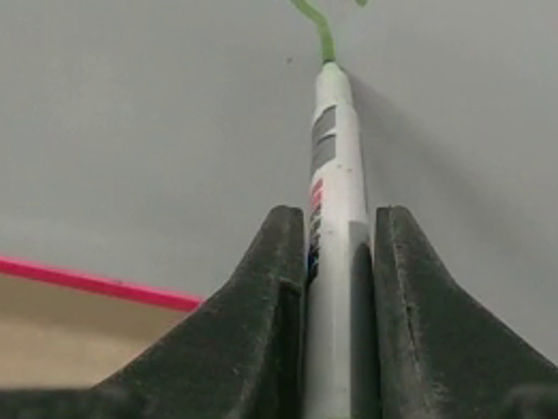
<question>Estimate the camera's range to the surface at <65, 202>.
Options: 1109 mm | 2321 mm | 253 mm | 530 mm</question>
<answer>253 mm</answer>
<question>Tell me the distance from the camera to the surface at <300, 189>.
Options: 71 mm | 236 mm | 39 mm | 129 mm</question>
<answer>236 mm</answer>
<question>is the surface at <253, 396> further away than 150 mm from cam
Options: Yes | No</question>
<answer>No</answer>
<question>Where along the depth axis is the surface at <450, 131>, counting from the camera?
Options: 104 mm | 218 mm | 315 mm | 151 mm</question>
<answer>218 mm</answer>
<question>Could you check if the surface at <249, 283> is closer to the camera than 200 mm?
Options: Yes | No</question>
<answer>Yes</answer>
